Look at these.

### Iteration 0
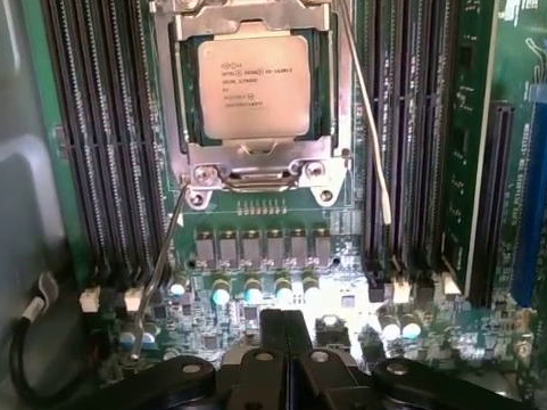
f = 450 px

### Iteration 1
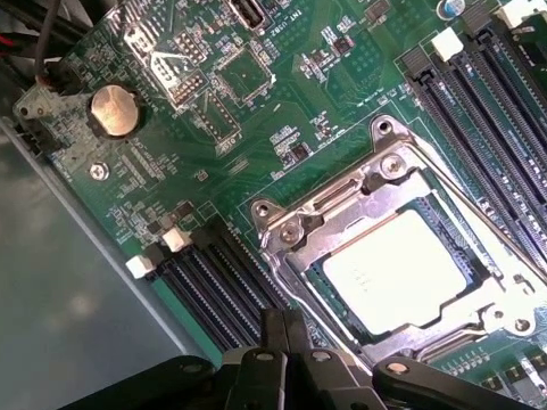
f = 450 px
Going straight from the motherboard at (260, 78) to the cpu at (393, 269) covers 8.7 cm.
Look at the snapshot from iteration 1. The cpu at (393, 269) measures 4.2 cm across.
